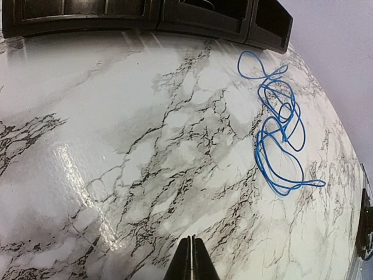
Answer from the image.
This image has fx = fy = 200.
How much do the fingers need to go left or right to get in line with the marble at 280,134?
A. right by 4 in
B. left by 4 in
A
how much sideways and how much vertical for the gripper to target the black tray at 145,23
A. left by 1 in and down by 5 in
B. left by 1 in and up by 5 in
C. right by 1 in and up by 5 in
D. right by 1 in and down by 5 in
B
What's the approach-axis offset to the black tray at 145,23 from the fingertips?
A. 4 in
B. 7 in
A
